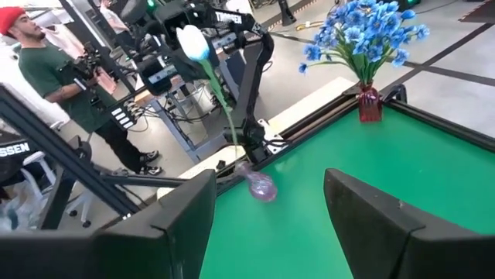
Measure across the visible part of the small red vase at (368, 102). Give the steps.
True size ≈ 5.3 cm
Endpoints: (358, 103), (380, 101)
Size in the image = √((380 − 358)² + (103 − 101)²) = 22 px
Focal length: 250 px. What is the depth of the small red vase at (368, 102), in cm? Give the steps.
Depth = focal length × true size / size in the image = 250 × 5.3 / 22 = 60.2 cm
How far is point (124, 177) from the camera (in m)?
0.591
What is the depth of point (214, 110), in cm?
259.7
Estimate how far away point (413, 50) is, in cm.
222.0
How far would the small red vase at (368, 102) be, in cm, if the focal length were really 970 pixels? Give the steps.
Depth = focal length × true size / size in the image = 970 × 5.3 / 22 = 233.7 cm
